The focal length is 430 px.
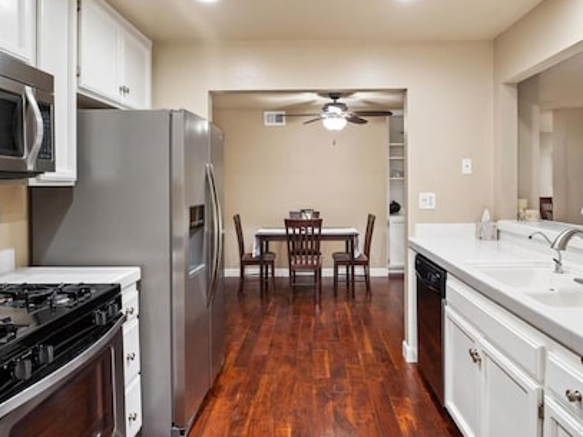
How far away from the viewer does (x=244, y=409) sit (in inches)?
103

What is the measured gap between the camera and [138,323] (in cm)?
223

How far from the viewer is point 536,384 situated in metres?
1.41

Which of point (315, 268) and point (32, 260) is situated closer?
point (32, 260)

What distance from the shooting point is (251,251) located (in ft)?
20.1

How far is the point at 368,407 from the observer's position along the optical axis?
2.58 metres

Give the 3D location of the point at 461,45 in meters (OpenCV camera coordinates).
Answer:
(1.25, -1.27, 3.02)

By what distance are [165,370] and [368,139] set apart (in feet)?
14.8

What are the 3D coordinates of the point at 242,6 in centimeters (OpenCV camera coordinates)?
(-29, -126, 248)

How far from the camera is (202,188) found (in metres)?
2.51

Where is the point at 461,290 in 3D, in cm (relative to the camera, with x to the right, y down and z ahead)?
(82, 34, 208)

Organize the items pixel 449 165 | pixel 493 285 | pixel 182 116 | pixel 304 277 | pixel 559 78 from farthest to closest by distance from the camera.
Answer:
pixel 304 277 > pixel 559 78 > pixel 449 165 > pixel 182 116 > pixel 493 285

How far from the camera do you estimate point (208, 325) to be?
2671 millimetres

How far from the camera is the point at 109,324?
1.79 m

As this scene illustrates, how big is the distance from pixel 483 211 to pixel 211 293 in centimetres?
201

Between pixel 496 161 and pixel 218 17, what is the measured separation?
217cm

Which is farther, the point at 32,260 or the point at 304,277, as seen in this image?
the point at 304,277

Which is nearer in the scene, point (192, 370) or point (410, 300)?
point (192, 370)

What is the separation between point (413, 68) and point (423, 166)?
28.7 inches

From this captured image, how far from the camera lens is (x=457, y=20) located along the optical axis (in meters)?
2.65

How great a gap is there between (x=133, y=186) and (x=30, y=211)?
562 millimetres

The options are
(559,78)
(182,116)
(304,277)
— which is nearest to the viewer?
(182,116)

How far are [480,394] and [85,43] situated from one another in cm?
252
